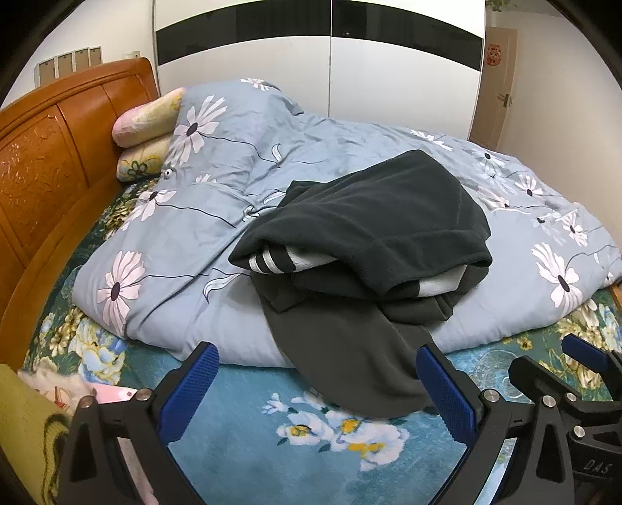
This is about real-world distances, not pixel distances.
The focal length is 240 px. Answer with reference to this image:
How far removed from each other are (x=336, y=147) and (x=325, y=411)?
75.4 cm

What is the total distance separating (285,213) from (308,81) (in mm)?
1249

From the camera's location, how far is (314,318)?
0.290 metres

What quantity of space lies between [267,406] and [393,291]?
0.723 ft

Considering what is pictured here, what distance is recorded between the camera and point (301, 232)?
0.849 ft

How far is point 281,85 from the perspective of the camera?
1.039 m

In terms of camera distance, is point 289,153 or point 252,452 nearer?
point 252,452

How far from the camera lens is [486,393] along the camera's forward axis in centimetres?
6.2

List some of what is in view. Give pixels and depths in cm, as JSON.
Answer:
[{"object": "grey floral duvet", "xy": [201, 217], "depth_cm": 41.4}, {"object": "teal bedsheet", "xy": [249, 392], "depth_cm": 29.2}]

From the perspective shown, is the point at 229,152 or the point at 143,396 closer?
the point at 143,396

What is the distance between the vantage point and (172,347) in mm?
295

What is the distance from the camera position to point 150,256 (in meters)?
0.350

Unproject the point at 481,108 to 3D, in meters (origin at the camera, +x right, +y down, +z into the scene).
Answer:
(1.974, -1.938, 1.767)

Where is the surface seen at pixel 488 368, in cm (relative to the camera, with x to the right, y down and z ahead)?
(28.2, 15.3, 28.7)

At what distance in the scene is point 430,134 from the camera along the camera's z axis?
93.0 centimetres

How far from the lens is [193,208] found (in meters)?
0.420

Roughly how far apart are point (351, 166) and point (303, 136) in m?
0.359

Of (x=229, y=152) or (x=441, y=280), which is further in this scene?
(x=229, y=152)
